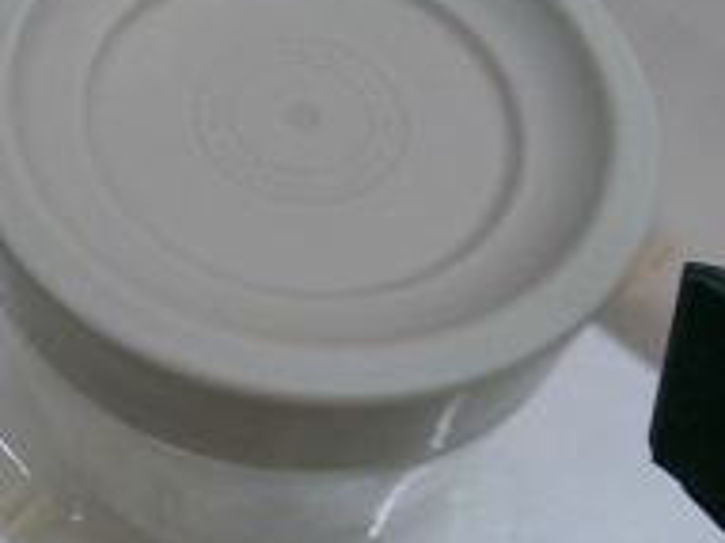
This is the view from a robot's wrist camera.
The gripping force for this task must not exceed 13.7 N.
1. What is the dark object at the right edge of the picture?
Part of the gripper
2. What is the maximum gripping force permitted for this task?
13.7 N
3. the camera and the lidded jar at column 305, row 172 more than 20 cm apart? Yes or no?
no
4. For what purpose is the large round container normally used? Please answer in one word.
Storage
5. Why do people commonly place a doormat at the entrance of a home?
A doormat allows people to wipe dirt and moisture from their shoes before entering.
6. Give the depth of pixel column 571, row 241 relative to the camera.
~9.0 cm
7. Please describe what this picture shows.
The picture shows a close view of a clear container with a round, pale grey lid on a light surface, with a dark gripper finger at the right edge.
